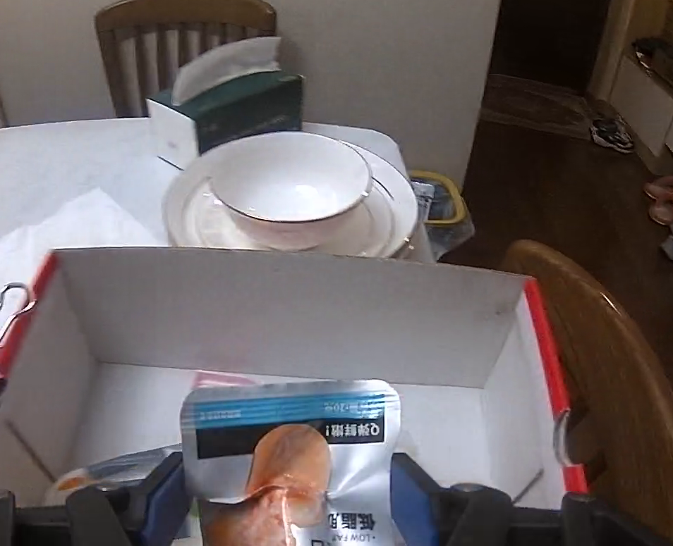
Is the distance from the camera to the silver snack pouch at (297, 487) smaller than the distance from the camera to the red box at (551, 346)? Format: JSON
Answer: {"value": true}
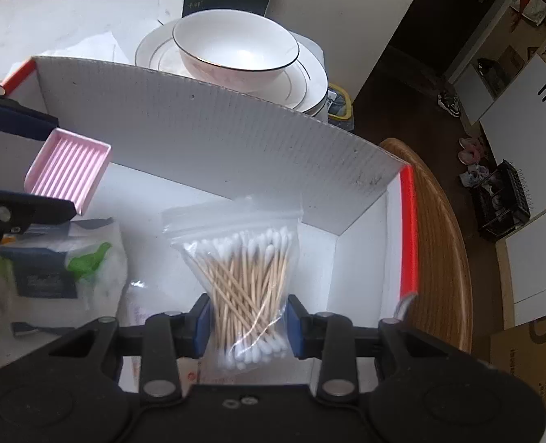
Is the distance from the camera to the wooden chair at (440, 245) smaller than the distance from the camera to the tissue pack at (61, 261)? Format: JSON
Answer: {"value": false}
